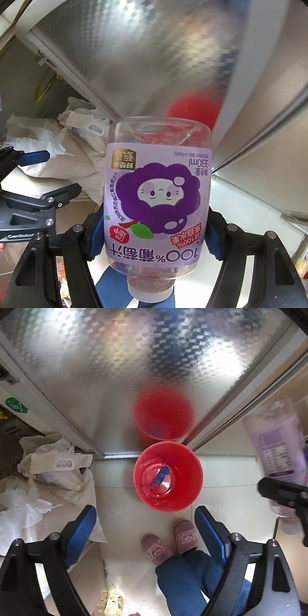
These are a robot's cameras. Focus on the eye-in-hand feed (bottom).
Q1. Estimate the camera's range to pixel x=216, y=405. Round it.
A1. About 22 cm

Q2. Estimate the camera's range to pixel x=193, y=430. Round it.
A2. About 34 cm

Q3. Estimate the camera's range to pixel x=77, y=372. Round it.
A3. About 13 cm

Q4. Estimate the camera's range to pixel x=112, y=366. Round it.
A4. About 13 cm

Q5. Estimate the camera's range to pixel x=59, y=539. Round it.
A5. About 6 cm

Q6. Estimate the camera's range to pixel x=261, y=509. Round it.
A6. About 65 cm

